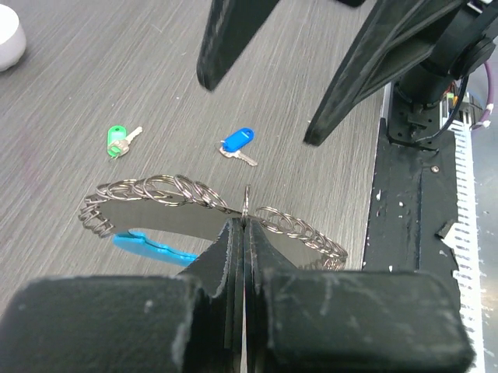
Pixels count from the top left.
Operator: If the photo were cut vertically halfway between the blue key at pixel [234, 143] and the green key at pixel [117, 132], would the blue key at pixel [234, 143] be on the left or right piece?
Robot: right
Operator: If the gripper drifted off the blue key at pixel [234, 143] and ended up over the green key at pixel [117, 132], which way did it drift, right or left?
Robot: left
Operator: If you kept only the pixel columns with index above width / 2, would the small silver key at pixel [120, 147] still be visible?
Robot: no
